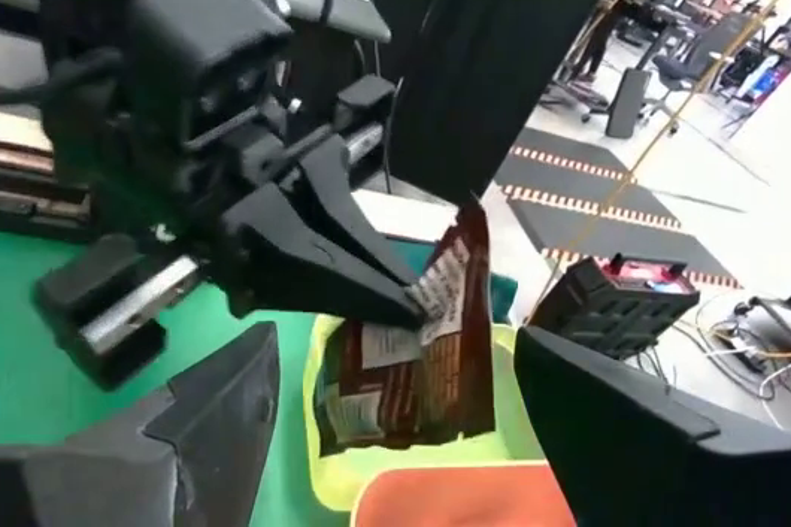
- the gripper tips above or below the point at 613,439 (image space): above
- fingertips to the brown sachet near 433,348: 61 millimeters
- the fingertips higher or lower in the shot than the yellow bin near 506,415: higher
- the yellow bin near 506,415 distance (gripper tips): 336 millimeters
